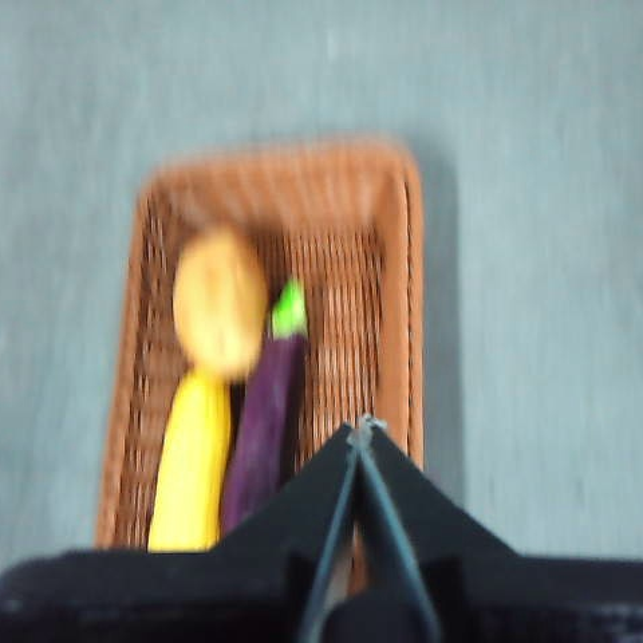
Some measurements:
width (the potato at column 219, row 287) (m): 0.060
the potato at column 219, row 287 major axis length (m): 0.097
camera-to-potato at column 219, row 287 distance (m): 0.375
